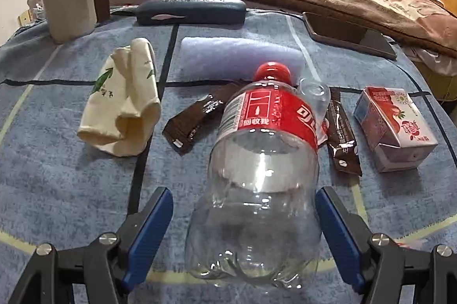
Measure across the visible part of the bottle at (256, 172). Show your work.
Real size ≈ 5.2 cm
Edges: (207, 167), (317, 180)
Size in the image = √((317 - 207)² + (180 - 167)²) = 111 px
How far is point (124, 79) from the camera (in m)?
0.178
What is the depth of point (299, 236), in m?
0.089
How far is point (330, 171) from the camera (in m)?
0.170
